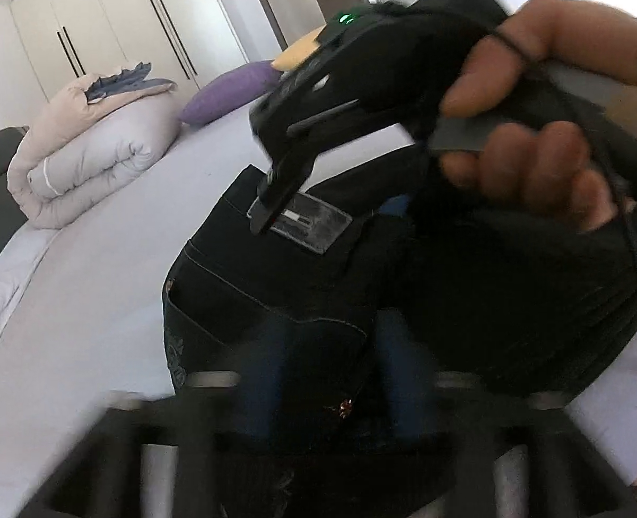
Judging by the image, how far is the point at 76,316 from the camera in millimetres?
482

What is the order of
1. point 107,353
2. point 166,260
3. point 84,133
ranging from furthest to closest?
point 84,133, point 166,260, point 107,353

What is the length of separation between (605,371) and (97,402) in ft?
1.528

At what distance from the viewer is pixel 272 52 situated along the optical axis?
280.9 centimetres

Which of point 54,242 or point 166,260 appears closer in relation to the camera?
point 166,260

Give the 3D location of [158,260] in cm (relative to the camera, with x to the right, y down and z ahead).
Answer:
(-25.6, 0.7, 48.9)

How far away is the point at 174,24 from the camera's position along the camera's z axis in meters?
1.960

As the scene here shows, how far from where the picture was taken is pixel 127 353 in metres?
0.343

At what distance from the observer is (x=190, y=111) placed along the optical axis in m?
1.025

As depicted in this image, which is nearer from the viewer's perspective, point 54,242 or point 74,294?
point 74,294

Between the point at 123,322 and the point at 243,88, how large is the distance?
91.6cm

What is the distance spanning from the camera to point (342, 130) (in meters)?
0.137

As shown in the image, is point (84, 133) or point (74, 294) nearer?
point (74, 294)

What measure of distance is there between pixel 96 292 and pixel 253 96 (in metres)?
0.835

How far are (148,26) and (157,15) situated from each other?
0.117 metres

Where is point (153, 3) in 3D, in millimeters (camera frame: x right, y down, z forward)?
(-1359, -1956, 1782)

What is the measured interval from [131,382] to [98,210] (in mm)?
919

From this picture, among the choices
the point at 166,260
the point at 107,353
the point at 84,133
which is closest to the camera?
the point at 107,353

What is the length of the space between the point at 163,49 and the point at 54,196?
1.894m

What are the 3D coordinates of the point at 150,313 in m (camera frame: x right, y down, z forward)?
(-0.217, 0.073, 0.386)

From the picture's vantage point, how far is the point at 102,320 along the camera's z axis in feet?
1.407

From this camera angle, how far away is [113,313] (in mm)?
430

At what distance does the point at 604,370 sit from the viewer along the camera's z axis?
0.136 m
